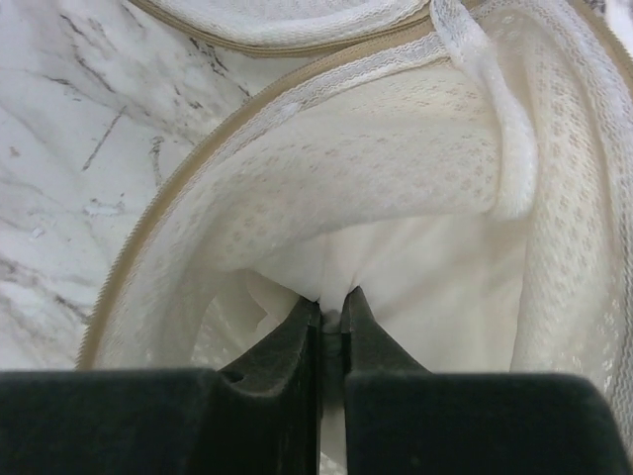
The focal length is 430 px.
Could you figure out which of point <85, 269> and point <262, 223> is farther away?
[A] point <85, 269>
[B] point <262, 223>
[A]
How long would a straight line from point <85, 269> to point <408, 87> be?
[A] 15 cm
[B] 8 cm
[A]
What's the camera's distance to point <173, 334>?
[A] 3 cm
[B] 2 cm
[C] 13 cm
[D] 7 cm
[C]
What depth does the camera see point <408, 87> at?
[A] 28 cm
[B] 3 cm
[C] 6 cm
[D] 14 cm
[D]
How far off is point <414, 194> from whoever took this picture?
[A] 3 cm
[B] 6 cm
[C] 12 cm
[C]
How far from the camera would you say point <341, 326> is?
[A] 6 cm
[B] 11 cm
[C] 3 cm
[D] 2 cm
[B]
